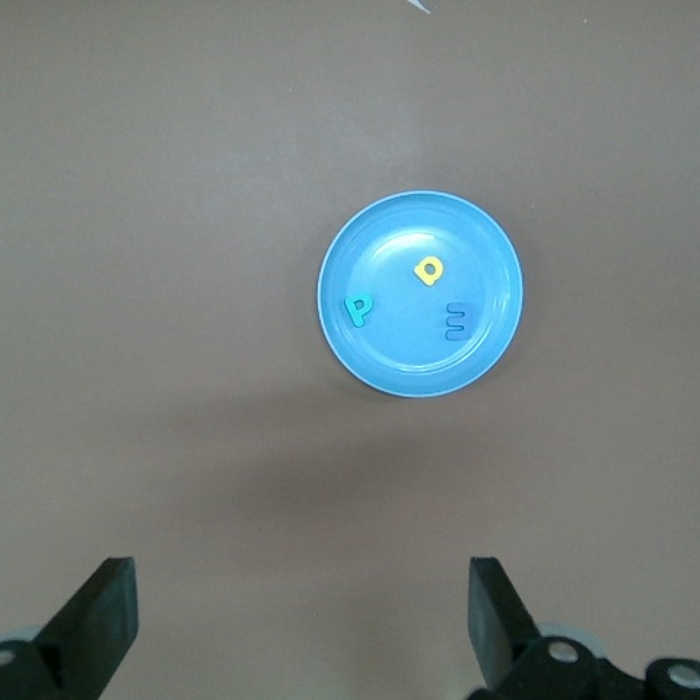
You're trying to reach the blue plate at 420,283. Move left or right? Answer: right
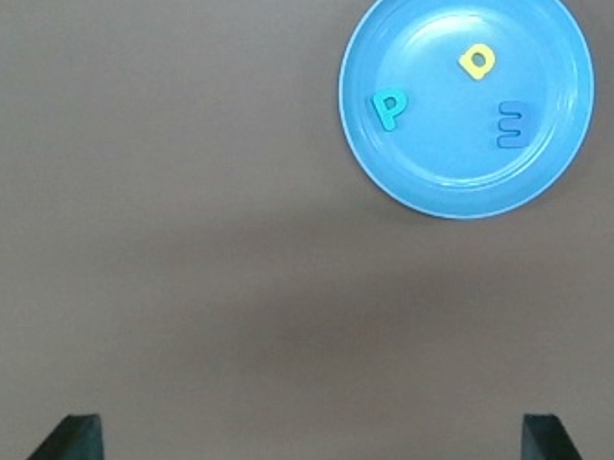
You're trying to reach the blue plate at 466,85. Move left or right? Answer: right
